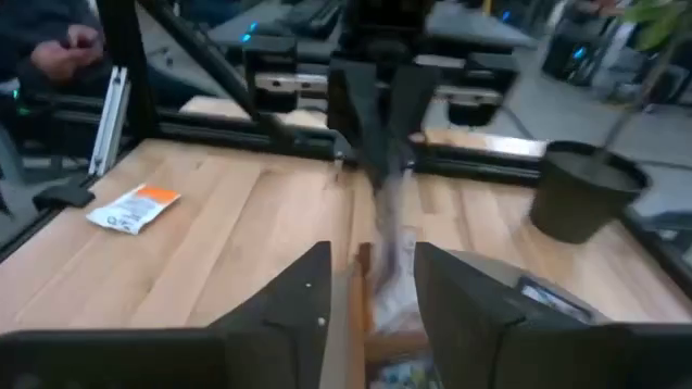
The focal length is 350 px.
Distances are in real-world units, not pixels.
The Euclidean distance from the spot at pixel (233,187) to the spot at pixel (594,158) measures 460 millimeters.
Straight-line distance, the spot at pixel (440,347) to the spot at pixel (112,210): 432 millimeters.
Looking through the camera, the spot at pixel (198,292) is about 333 millimeters away.
